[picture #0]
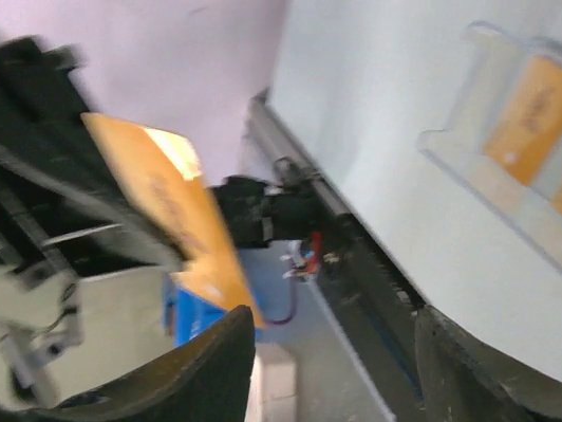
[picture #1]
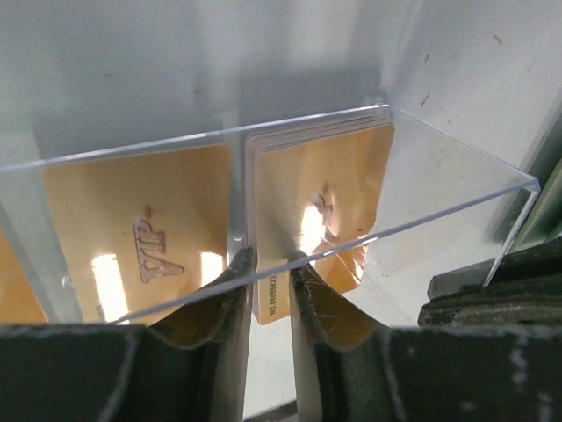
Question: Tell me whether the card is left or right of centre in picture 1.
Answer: left

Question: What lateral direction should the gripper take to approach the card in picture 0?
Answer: right

